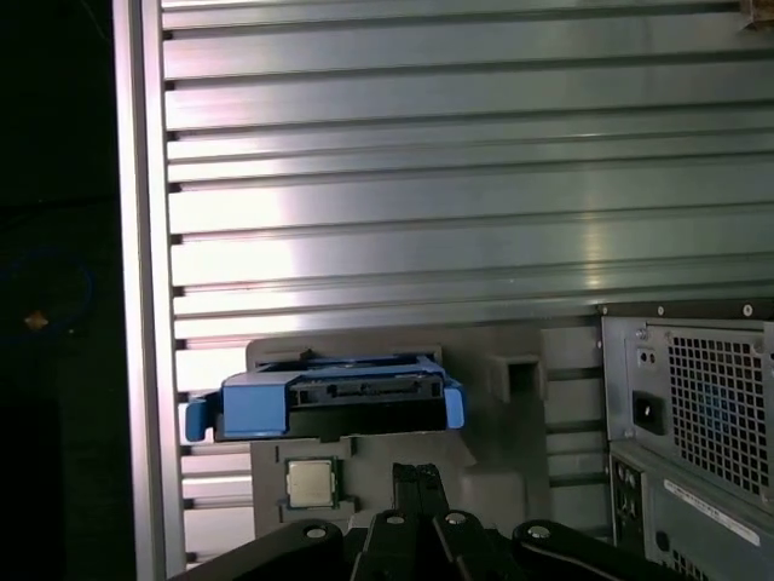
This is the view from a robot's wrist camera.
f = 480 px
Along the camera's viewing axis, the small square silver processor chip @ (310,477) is 34 centimeters out.
